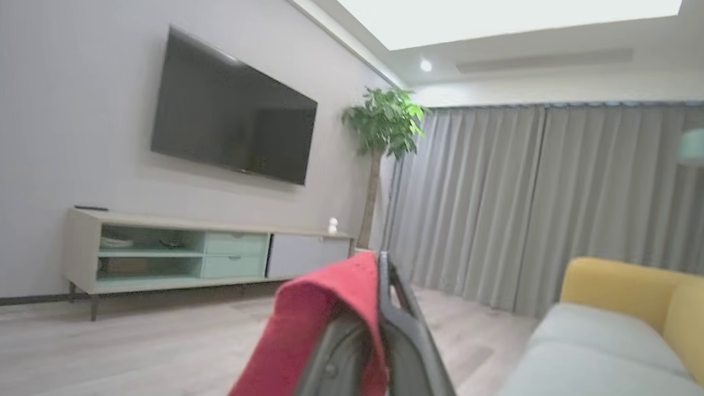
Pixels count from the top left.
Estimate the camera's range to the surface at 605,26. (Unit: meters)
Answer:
around 2.582 meters
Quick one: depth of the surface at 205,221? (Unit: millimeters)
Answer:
around 2356 millimeters
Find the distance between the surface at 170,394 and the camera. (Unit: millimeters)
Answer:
around 1165 millimeters
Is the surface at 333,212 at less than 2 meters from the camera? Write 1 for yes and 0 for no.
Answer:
0
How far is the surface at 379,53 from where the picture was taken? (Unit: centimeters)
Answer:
around 365.8 centimeters
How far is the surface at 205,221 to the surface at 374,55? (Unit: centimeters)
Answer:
around 235.7 centimeters
